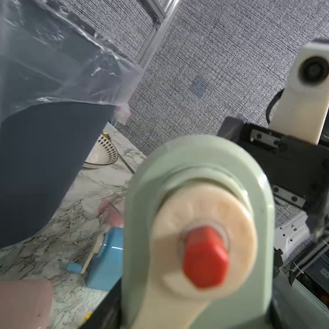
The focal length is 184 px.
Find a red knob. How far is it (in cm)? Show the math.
Position in the image: (203, 265)
Edge pixels: (183, 257), (229, 257)
Apparent span = 229 − 183 = 46 px
True span ≈ 1.3 cm
Distance = focal length × true span / apparent span = 184 × 1.3 / 46 = 5.2 cm
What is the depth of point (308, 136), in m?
0.173
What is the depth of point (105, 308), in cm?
6.8
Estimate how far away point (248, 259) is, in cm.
5.9
